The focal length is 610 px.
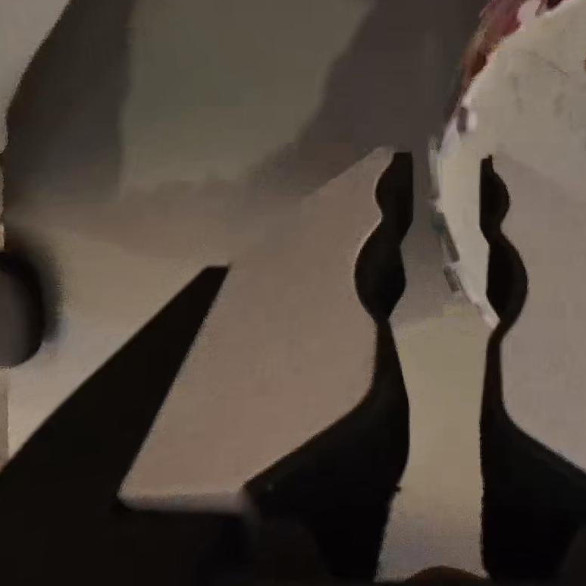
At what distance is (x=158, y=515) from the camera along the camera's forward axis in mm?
70

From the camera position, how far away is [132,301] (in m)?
0.37

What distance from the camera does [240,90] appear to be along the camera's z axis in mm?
274

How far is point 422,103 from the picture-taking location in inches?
9.09
